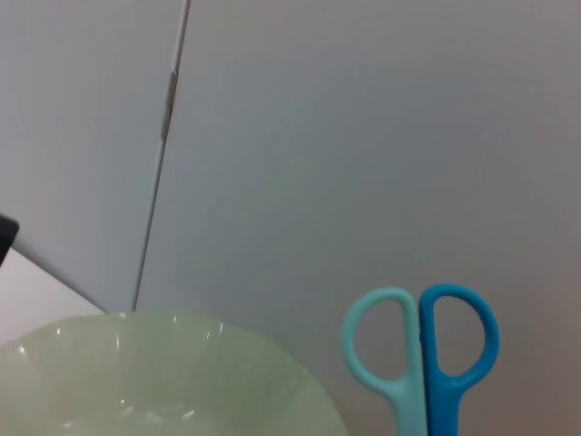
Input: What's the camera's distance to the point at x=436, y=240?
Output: Around 290mm.
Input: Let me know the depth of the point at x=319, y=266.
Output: Around 333mm.
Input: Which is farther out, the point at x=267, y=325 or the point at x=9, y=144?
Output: The point at x=9, y=144.
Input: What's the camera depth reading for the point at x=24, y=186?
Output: Around 490mm.
